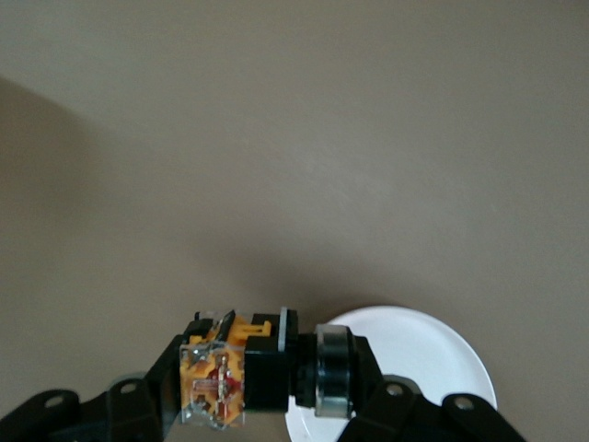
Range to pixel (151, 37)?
As far as I can tell, pixel (151, 37) is 359 millimeters from the camera.
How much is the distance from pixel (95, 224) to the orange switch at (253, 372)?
Pixel (95, 224) and the orange switch at (253, 372) sit about 307 millimeters from each other.
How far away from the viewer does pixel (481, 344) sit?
The camera sees pixel (481, 344) at a depth of 320 millimeters.
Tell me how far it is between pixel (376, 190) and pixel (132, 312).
Pixel (376, 190) and pixel (132, 312) sit about 272 millimeters from each other.
